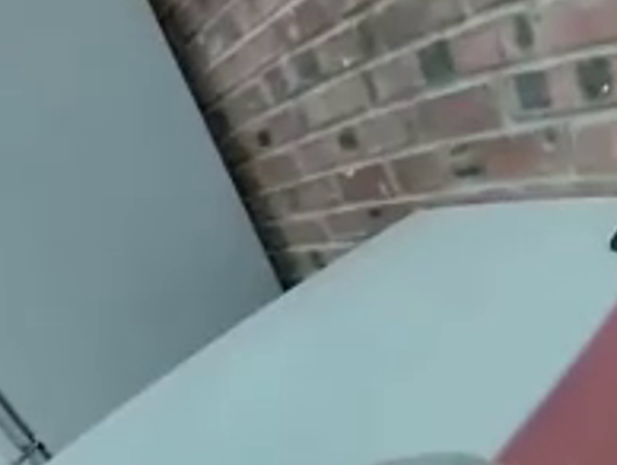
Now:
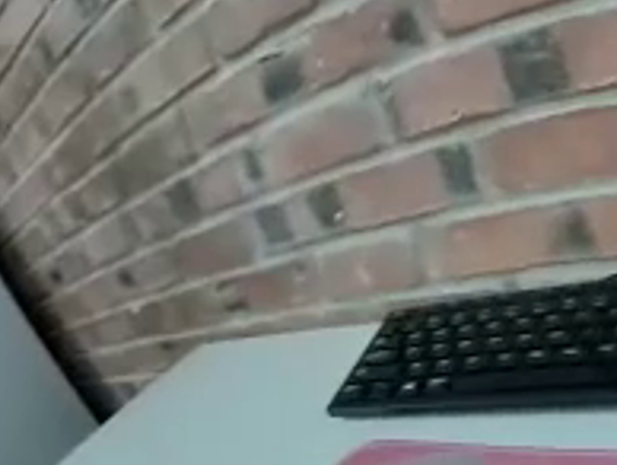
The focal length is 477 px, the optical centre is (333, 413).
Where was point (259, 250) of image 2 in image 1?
[510, 115]
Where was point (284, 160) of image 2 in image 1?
[559, 30]
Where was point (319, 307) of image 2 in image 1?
[564, 177]
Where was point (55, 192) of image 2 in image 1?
[285, 50]
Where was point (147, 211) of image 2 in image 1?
[392, 70]
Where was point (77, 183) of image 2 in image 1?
[315, 40]
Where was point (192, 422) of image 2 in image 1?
[444, 257]
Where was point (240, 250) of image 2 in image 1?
[490, 113]
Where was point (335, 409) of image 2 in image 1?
out of view
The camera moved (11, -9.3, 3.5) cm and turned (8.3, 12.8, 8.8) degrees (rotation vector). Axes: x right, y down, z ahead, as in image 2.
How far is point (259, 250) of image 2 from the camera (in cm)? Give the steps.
Same point in image 1: (510, 115)
Lens distortion: too large to triangulate
Depth ≈ 46.3 cm
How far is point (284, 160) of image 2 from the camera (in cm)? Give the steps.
Same point in image 1: (559, 30)
Lens distortion: too large to triangulate
Depth ≈ 38.6 cm
